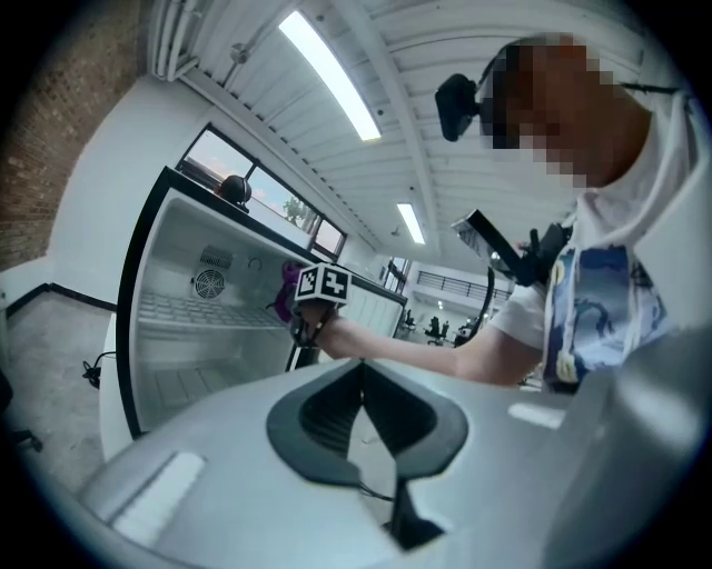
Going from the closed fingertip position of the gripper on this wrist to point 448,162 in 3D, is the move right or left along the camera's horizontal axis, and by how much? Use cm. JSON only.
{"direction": "right", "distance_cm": 97.2}

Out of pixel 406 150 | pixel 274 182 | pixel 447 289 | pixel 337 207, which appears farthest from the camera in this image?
pixel 447 289

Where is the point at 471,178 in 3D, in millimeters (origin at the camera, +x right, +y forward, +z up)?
(1280, 1523, 1131)

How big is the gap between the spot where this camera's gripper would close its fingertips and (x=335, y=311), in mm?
187

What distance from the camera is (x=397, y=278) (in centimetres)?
449.8

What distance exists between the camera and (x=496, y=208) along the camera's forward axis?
174.1 centimetres

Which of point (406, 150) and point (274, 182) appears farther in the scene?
point (274, 182)

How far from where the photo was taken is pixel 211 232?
1.084ft

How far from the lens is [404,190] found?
7.276 ft

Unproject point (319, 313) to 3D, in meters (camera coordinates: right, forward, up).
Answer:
(-0.065, 0.290, -0.062)

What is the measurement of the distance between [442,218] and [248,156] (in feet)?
10.10

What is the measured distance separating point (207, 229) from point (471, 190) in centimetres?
241.5

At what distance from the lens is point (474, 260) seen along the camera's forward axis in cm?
335.0

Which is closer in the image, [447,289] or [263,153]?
[263,153]

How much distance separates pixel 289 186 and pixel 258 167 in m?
0.60

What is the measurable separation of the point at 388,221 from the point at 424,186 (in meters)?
1.58

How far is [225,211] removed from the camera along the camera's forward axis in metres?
0.19

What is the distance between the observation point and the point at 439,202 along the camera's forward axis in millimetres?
2156

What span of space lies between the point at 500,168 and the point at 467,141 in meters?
0.45

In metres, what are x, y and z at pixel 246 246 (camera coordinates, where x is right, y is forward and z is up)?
(-0.305, 0.416, 0.091)

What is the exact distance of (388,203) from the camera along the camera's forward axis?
2701mm

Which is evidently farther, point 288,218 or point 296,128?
point 288,218

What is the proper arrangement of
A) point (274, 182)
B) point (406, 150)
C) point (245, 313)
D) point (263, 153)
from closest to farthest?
point (245, 313)
point (406, 150)
point (263, 153)
point (274, 182)

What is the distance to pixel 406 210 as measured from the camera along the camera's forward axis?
2.09 m

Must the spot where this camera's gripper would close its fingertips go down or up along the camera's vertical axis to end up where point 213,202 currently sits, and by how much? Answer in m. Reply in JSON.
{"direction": "up", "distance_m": 0.156}

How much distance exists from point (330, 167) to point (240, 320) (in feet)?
8.51

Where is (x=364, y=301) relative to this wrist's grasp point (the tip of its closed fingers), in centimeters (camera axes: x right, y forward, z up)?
(1.5, 39.6, -1.5)
